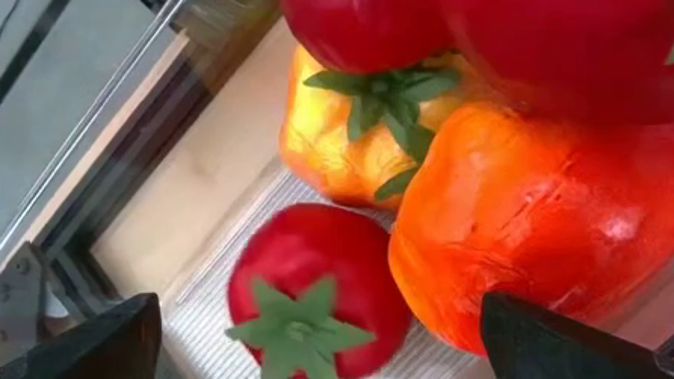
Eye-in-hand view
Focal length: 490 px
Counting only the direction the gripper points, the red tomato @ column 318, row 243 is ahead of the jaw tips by 6 cm.
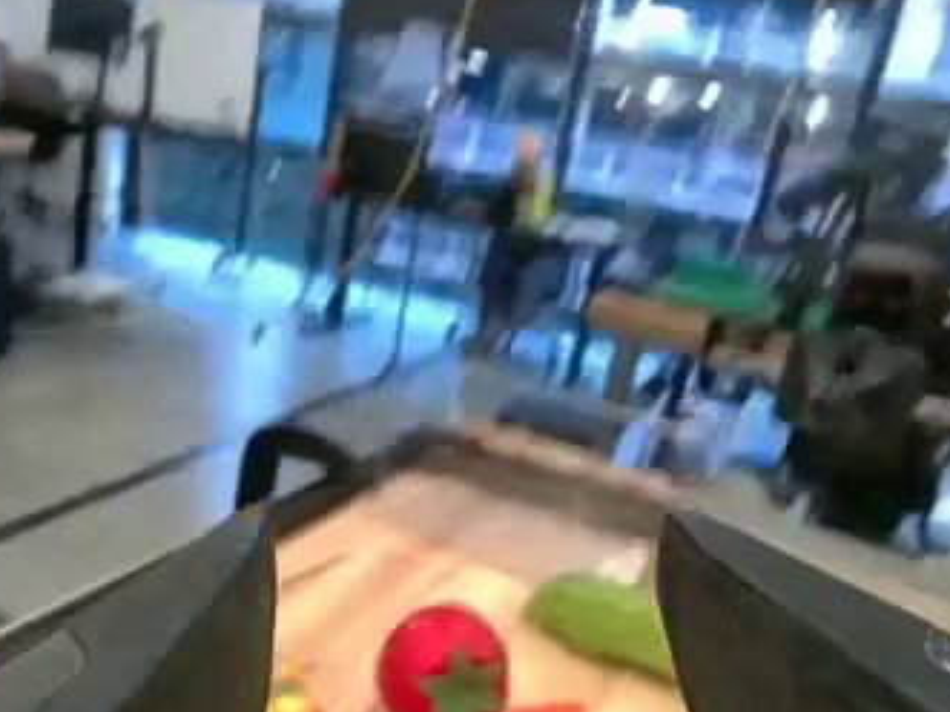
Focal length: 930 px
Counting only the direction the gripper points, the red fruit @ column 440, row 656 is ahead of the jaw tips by 28 cm.
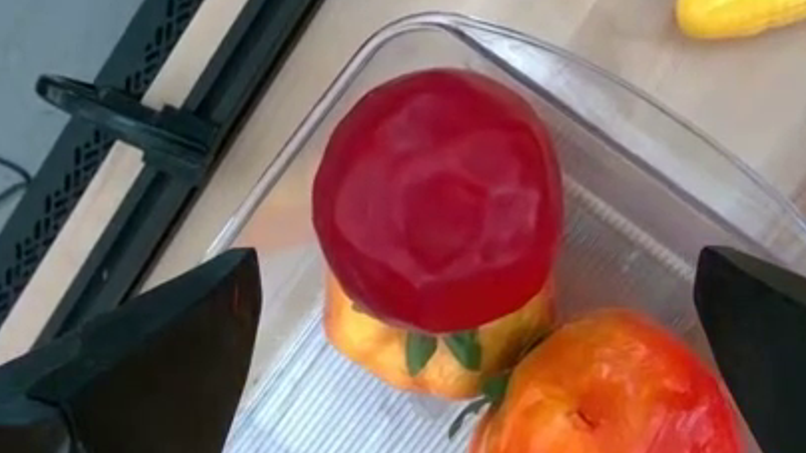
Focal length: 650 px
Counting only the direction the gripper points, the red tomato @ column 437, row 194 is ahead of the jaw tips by 4 cm.
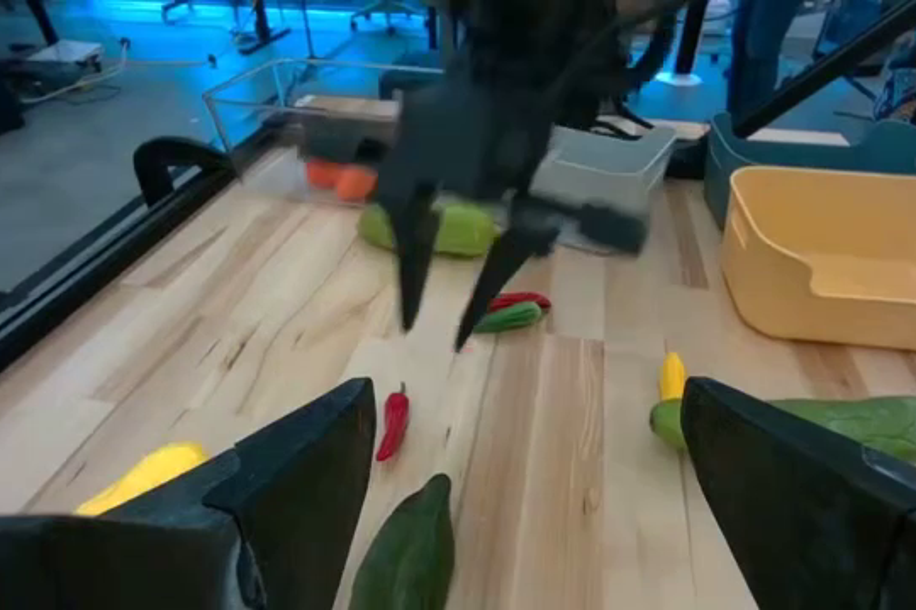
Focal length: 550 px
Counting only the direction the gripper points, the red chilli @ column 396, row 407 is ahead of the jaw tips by 20 cm.
